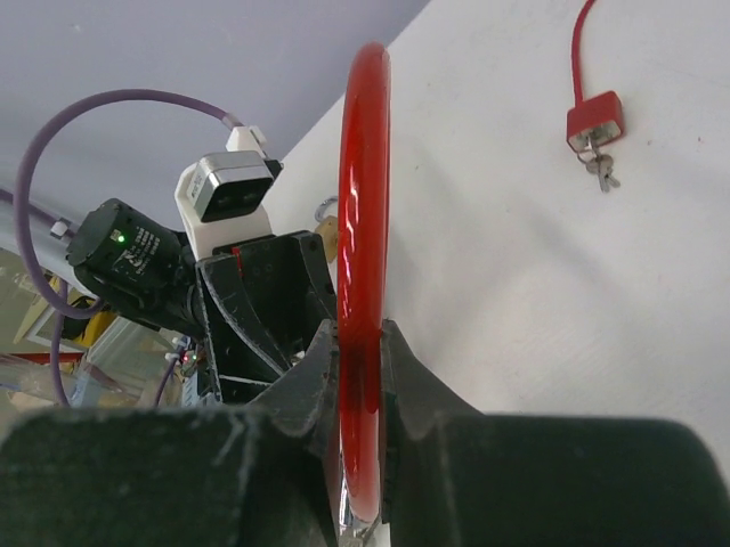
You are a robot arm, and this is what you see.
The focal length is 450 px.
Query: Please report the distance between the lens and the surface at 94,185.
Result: It's about 73.4 centimeters away.
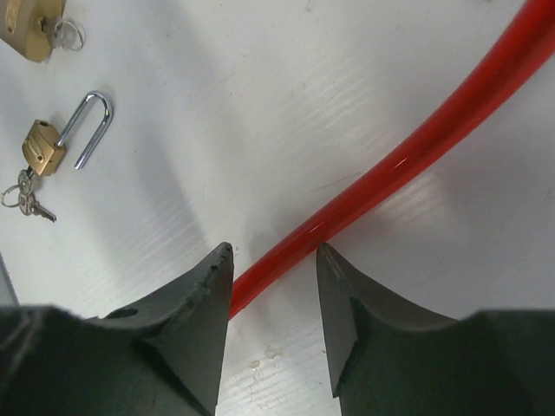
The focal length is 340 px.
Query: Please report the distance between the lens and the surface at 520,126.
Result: It's about 11.7 centimeters away.
